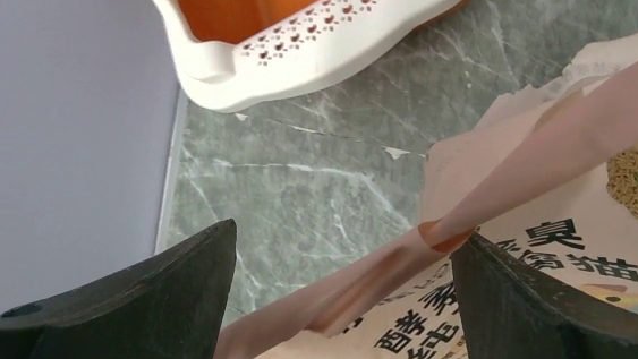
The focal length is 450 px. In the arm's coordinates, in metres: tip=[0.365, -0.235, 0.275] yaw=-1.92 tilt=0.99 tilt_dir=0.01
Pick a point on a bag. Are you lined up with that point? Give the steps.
Bag: at (595, 154)
Spot straight below the gripper: (500, 209)
Error right in the picture ≈ 0.076 m
Error up in the picture ≈ 0.025 m
Picture right, in the arm's axes = (cos(yaw), sin(yaw)) = (cos(-1.92), sin(-1.92)) = (-0.342, -0.940)
Picture up, in the arm's axes = (-sin(yaw), cos(yaw)) = (0.940, -0.342)
Move = error right * picture right + error up * picture up = 0.076 * (-0.342, -0.940) + 0.025 * (0.940, -0.342) = (-0.002, -0.080) m
Target = tip + move = (0.365, -0.235) + (-0.002, -0.080) = (0.363, -0.315) m
Distance to move = sqrt((-0.002)^2 + (-0.080)^2) = 0.080 m
Lined up (within 0.02 m)? 0.080 >= 0.02, so no
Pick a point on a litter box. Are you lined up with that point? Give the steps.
Litter box: at (280, 1)
Spot straight below the gripper: (500, 209)
Error right in the picture ≈ -0.225 m
Error up in the picture ≈ 0.215 m
Picture right, in the arm's axes = (cos(yaw), sin(yaw)) = (cos(-1.92), sin(-1.92)) = (-0.342, -0.940)
Picture up, in the arm's axes = (-sin(yaw), cos(yaw)) = (0.940, -0.342)
Move = error right * picture right + error up * picture up = -0.225 * (-0.342, -0.940) + 0.215 * (0.940, -0.342) = (0.279, 0.138) m
Target = tip + move = (0.365, -0.235) + (0.279, 0.138) = (0.644, -0.097) m
Distance to move = sqrt(0.279^2 + 0.138^2) = 0.311 m
Lined up (within 0.02 m)? 0.311 >= 0.02, so no
